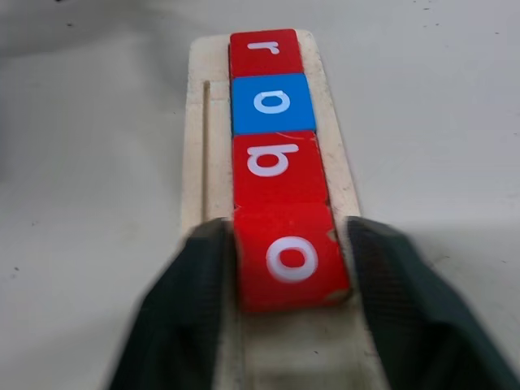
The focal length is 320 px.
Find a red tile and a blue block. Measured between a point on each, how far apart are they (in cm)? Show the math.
Red tile: pixel (258, 53), depth: about 14.2 cm
Blue block: pixel (270, 103), depth: about 12.7 cm
Gap in the image plane: about 2.7 cm
Depth gap = 14.2 - 12.7 = 1.5 cm
Distance = sqrt(gap in the image plane^2 + depth gap^2) = sqrt(2.7^2 + 1.5^2) = 3.1 cm
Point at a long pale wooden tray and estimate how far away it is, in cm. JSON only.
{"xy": [317, 348], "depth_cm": 9.0}
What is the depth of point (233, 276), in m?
0.102
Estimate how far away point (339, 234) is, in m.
0.107
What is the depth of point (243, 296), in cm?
9.1
